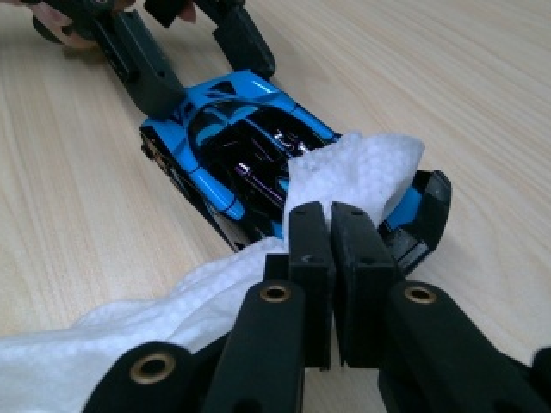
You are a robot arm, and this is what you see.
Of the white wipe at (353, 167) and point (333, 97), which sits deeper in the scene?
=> point (333, 97)
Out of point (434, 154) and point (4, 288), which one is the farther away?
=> point (434, 154)
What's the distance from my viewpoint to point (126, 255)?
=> ~157 mm
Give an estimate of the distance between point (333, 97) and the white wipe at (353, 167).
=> ~125 mm
